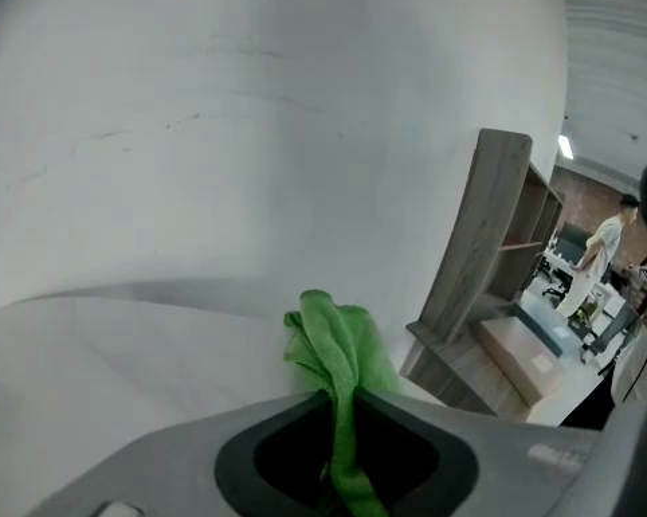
> Report the depth value at pixel (400, 148). In millimeters, please. No need to be exact. Return JSON.
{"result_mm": 336}
> Please determine how far apart pixel (526, 364) and pixel (520, 190) are. In millimeters, please. No need to be exact. Return JSON.
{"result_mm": 515}
> Which is further into the scene, pixel (526, 364) or pixel (227, 144)? Return JSON.
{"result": "pixel (526, 364)"}
> From the camera's point of view, which is nearer: pixel (304, 324) or pixel (520, 190)? Return JSON.
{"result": "pixel (304, 324)"}
> How far off is pixel (372, 281) from whoever took this picture, in millimeters? No need to be exact. Return JSON.
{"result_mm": 447}
> What's the distance from my viewpoint to pixel (530, 254), in millimeters? No need to be exact. Return JSON.
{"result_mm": 664}
> What distance separates pixel (227, 144) from pixel (304, 324), in millimeters? No need to be exact. Return JSON.
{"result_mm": 246}
> how far away is pixel (372, 281) from pixel (530, 254)
In millimeters, please. No need to be exact. Return JSON.
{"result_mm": 862}
